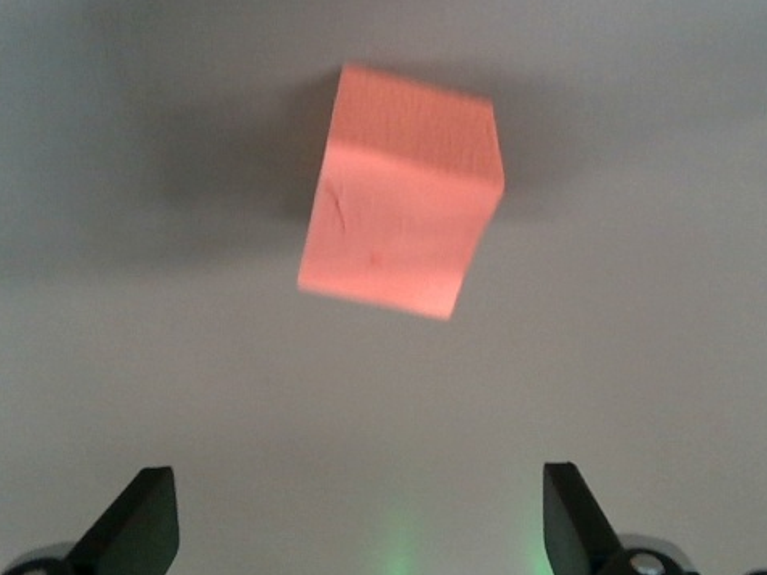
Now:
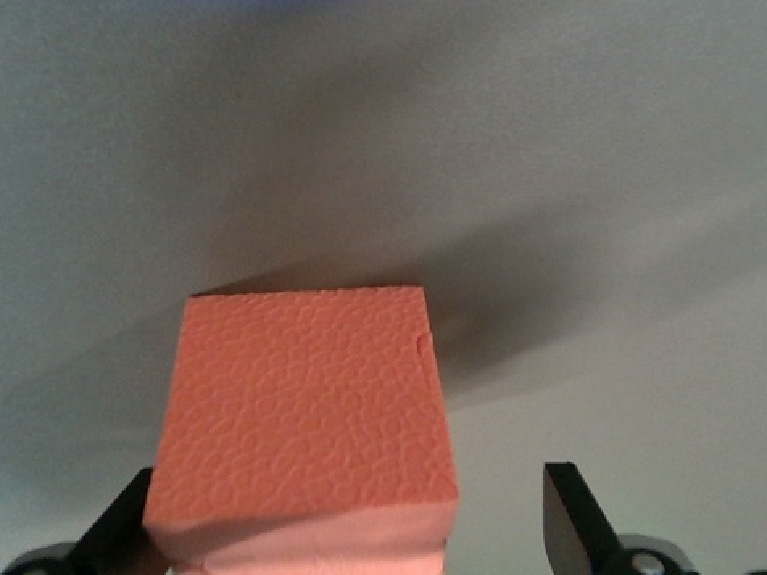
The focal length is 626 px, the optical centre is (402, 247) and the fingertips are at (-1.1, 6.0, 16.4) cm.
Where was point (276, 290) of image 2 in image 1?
[402, 75]
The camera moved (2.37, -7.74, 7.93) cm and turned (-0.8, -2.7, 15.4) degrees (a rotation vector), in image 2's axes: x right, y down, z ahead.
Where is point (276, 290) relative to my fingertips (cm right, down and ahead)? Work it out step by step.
Same point in image 1: (402, 75)
Lens distortion: small
Without the rotation = (402, 75) rotated by (0.8, 2.7, -15.4) degrees = (384, 68)
Shift in y = 68 - 290 = -222 px
Pixels from centre = 68 - 247 = -179 px
Depth = (focal length * move down - pixels from centre * move ahead) / shift = (626 * (-7.74) - (-179) * 7.93) / (-222) = (-4845.24 - (-1419.47)) / (-222) = -3425.77 / (-222) = 15.4 cm
Right of the camera = (x - centre x) * depth / focal length = (276 - 402) * 15.4 / 626 = -3.1 cm
Down from the camera = (y - centre y) * depth / focal length = (290 - 247) * 15.4 / 626 = 1.1 cm
Offset = (right, down, depth) - fingertips = (-3.1, 1.1, 15.4) - (-1.1, 6.0, 16.4) = (-2.0, -4.9, -1.0) cm
If I closed now, would that point be between the fingertips? no
